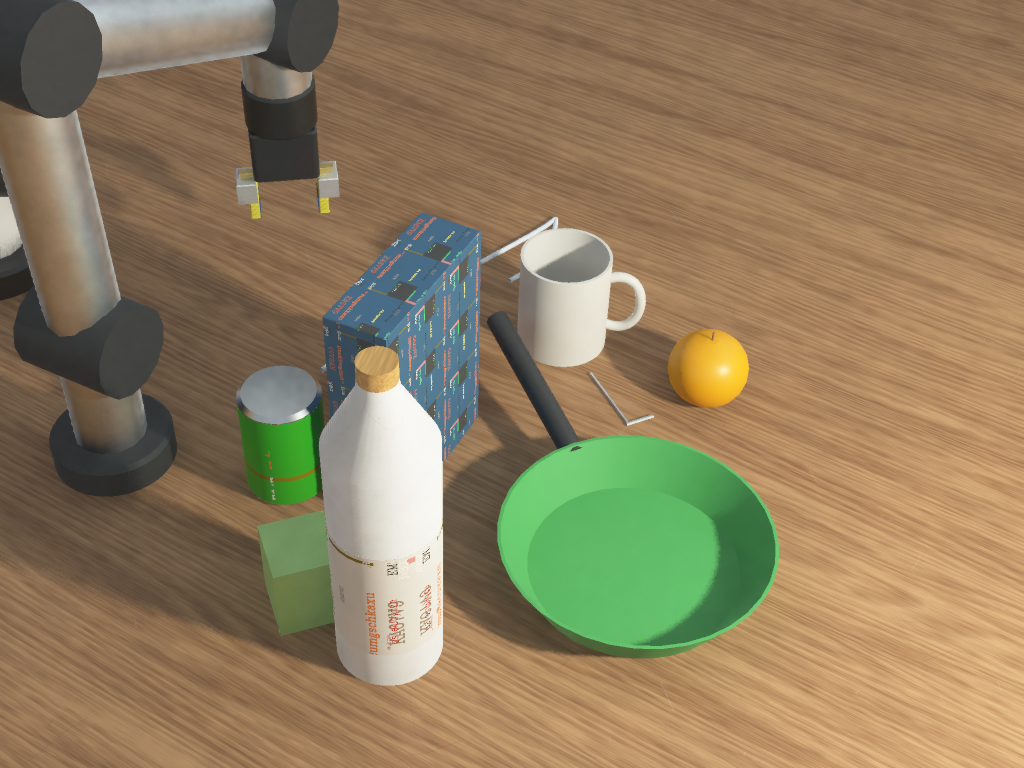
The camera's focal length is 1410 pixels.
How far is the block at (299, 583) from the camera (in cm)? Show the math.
Actual size ~ 9.4 cm
Edge pixels: (290, 518), (306, 628)
Size in pixels = sqrt((306 - 290)**2 + (628 - 518)**2) = 111 px
Depth = focal length * actual size / size in pixels = 1410 * 9.4 / 111 = 119.4 cm
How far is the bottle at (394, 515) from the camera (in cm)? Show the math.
Actual size ~ 8.5 cm
Edge pixels: (325, 516), (442, 515)
Size in pixels = sqrt((442 - 325)**2 + (516 - 515)**2) = 117 px
Depth = focal length * actual size / size in pixels = 1410 * 8.5 / 117 = 102.4 cm
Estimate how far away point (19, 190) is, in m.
1.071
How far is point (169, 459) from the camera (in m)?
1.296
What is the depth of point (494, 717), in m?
1.116
